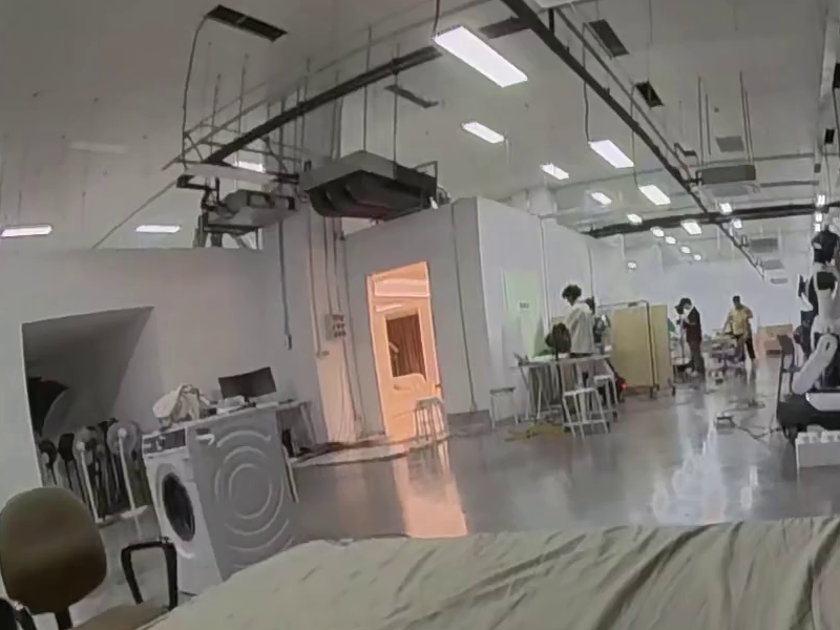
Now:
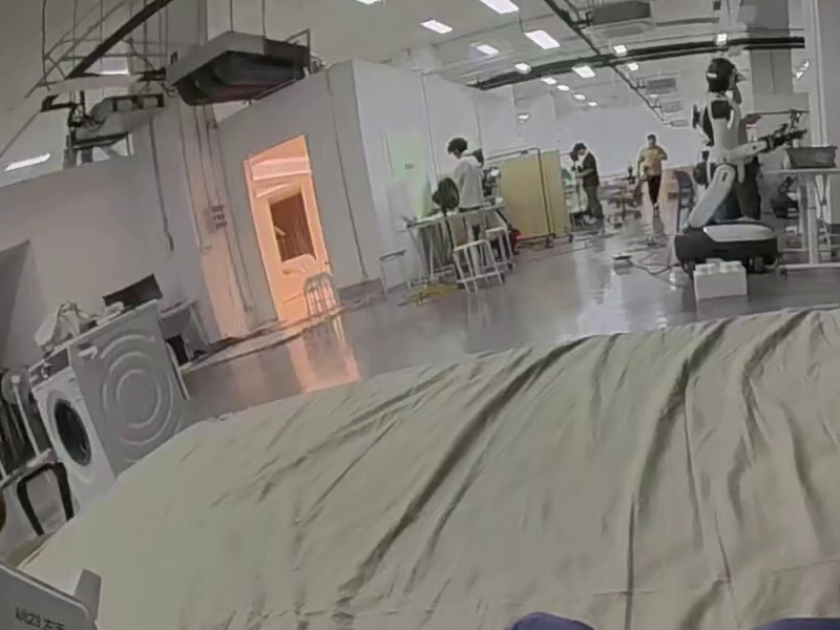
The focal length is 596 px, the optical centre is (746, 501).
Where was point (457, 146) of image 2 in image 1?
[571, 293]
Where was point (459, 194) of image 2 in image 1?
[571, 340]
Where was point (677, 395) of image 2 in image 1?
[805, 602]
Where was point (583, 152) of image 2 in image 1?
[688, 306]
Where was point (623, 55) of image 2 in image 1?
[728, 213]
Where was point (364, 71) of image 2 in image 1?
[487, 209]
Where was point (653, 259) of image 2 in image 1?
[754, 421]
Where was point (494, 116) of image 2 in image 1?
[604, 262]
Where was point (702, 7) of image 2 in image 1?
[804, 170]
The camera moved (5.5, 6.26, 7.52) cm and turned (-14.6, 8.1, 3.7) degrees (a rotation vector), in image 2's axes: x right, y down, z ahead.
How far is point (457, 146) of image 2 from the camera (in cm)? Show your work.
Same point in image 1: (571, 293)
Lens distortion: too large to triangulate
Estimated depth ~ 556.4 cm
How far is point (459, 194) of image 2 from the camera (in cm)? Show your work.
Same point in image 1: (571, 340)
Lens distortion: too large to triangulate
Estimated depth ~ 535.6 cm
